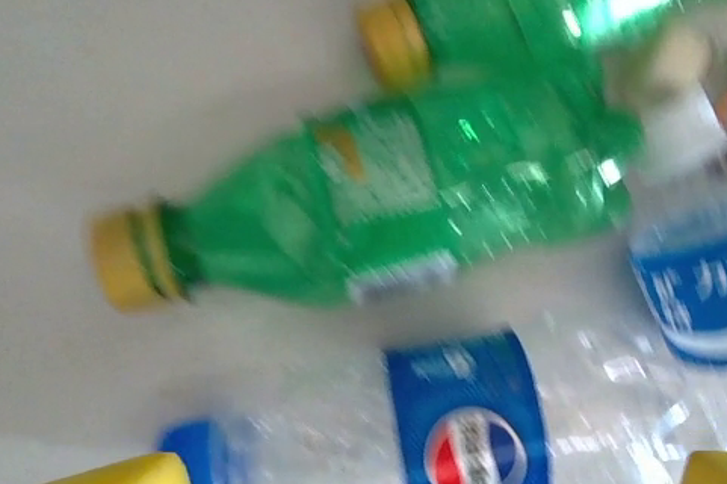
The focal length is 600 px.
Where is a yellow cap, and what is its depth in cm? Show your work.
Position in the image: (390, 32)
Endpoints: (367, 54), (422, 32)
Size in the image = sqrt((422 - 367)^2 + (54 - 32)^2) = 59 px
True size ≈ 1.9 cm
Distance from the camera = focal length * true size / size in the image = 600 * 1.9 / 59 = 19.3 cm
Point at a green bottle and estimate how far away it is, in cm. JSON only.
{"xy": [390, 194], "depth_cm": 15.9}
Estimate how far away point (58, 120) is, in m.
0.193
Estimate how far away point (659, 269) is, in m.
0.197
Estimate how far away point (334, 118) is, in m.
0.161
